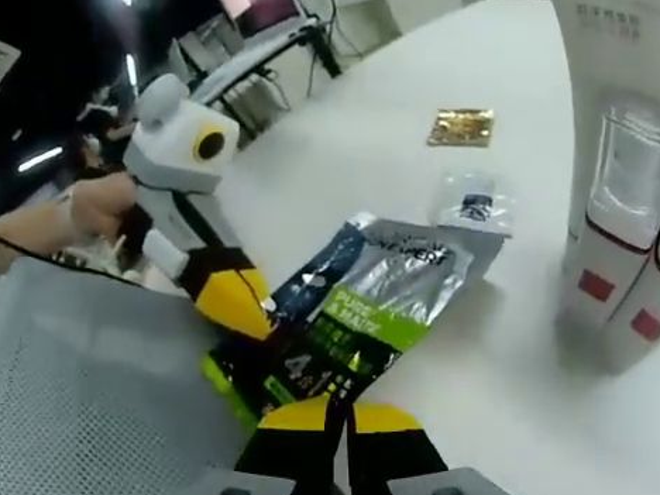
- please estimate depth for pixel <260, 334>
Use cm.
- Around 16.9 centimetres
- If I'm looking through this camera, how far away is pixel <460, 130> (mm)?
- Around 257 millimetres
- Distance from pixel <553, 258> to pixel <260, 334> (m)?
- Around 0.185 metres
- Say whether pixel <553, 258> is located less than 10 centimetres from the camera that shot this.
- Nope
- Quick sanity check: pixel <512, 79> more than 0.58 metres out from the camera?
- Nope
